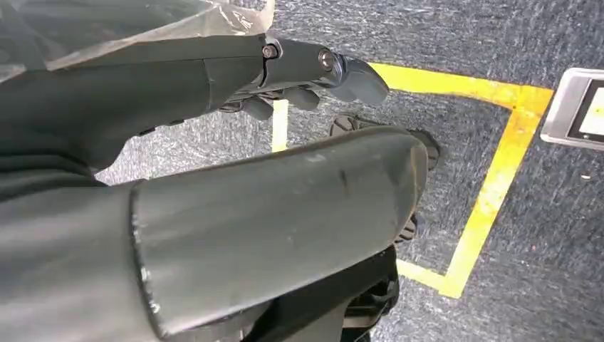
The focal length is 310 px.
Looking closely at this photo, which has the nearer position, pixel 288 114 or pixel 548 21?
pixel 548 21

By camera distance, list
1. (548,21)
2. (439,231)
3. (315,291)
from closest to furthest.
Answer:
(315,291), (548,21), (439,231)

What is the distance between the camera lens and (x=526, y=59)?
0.48 m

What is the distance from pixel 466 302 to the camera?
2.224 feet

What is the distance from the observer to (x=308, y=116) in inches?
28.16

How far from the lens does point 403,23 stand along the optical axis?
549 mm

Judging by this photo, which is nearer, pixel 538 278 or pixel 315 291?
pixel 315 291

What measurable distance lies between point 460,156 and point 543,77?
178 millimetres

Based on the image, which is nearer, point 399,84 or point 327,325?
point 327,325

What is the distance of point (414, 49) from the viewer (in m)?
0.56

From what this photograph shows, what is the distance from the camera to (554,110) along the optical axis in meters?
0.49

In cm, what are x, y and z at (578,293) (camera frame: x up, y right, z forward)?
(-22.8, 50.8, 56.7)

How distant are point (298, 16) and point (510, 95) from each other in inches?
16.89

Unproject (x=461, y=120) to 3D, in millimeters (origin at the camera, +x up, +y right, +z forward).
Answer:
(97, 282, 558)

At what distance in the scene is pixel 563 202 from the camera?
0.53 metres

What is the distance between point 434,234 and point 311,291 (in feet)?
1.63

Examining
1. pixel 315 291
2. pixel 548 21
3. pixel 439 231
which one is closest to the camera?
pixel 315 291

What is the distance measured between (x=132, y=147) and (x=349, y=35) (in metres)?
0.90

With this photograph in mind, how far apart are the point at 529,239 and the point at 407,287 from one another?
28.9cm

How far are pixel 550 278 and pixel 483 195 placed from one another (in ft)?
0.67

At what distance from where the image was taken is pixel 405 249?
70.9 cm

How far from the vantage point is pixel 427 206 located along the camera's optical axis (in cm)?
64.5

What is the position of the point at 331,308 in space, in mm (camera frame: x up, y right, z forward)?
(-109, 19, 246)
